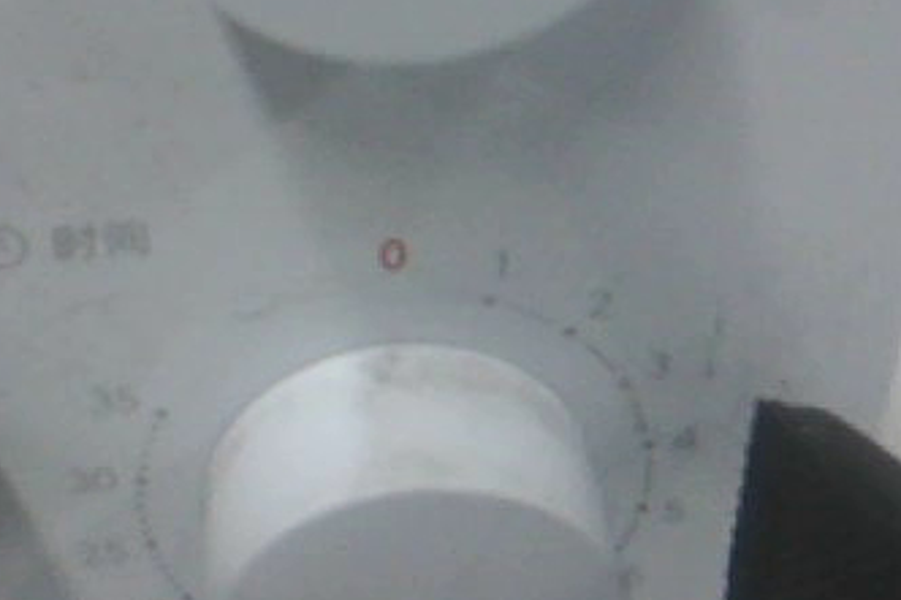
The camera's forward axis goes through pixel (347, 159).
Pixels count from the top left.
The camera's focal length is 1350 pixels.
What is the 3D position of the timer knob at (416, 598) relative to the camera, given as x, y, z in inches with axes x right, y down, z forward? 0.2, 1.5, 4.5
